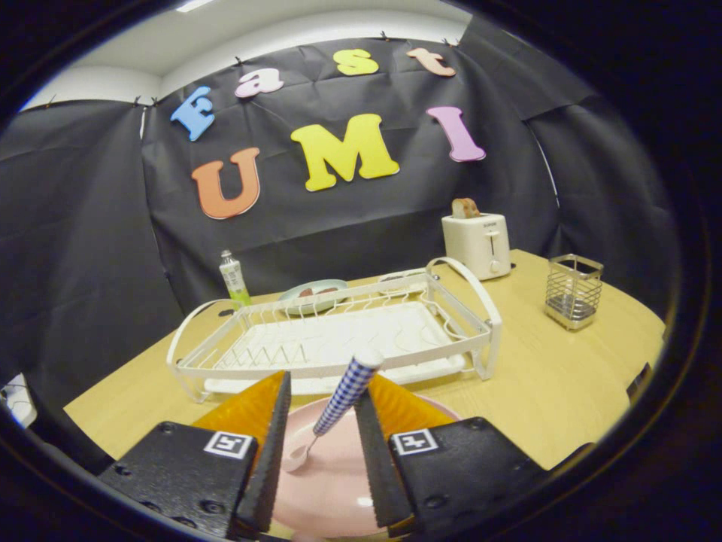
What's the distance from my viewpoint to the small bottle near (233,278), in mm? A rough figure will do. 577
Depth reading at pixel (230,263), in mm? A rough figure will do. 574
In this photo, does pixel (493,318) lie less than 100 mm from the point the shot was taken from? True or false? False.
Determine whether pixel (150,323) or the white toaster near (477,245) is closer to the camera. white toaster near (477,245)
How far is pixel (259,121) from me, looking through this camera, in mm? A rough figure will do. 727
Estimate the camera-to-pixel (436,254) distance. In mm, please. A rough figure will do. 877
